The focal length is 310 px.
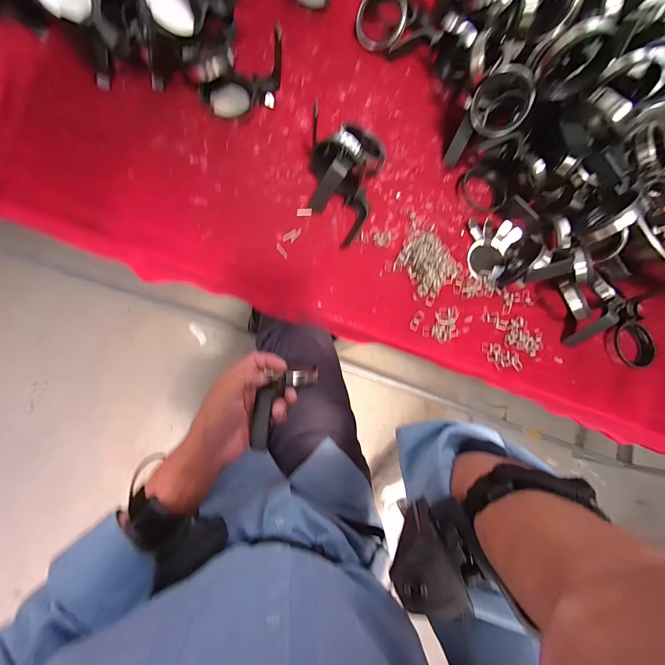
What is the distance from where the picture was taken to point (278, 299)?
39.3cm

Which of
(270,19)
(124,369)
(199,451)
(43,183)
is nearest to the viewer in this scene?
(199,451)

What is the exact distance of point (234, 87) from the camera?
41.2cm

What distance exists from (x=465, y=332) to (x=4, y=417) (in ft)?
3.92

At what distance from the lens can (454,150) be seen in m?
0.46

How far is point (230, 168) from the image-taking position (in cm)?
40.6

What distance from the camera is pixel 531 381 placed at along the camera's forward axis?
451 millimetres

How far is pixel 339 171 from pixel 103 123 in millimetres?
296

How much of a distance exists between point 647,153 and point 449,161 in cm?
24.6

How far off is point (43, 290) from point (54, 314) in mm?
76

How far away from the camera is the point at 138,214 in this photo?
37.3 cm

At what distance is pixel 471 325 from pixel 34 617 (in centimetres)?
53.2

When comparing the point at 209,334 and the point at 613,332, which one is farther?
the point at 209,334

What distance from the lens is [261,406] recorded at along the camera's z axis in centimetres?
34.5

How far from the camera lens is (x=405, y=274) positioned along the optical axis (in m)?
0.43

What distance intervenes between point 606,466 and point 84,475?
1.72m

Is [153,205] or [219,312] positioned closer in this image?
[153,205]

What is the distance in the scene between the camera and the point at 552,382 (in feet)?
1.50

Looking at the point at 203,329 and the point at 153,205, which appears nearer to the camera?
the point at 153,205

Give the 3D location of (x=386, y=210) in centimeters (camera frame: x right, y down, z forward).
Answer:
(7.8, -17.7, 44.4)

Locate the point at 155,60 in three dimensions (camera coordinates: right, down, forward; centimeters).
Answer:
(-22.0, -33.9, 38.3)

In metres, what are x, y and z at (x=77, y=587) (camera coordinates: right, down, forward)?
(-0.214, 0.215, 0.259)

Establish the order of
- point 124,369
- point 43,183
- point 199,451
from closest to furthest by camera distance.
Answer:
point 199,451
point 43,183
point 124,369
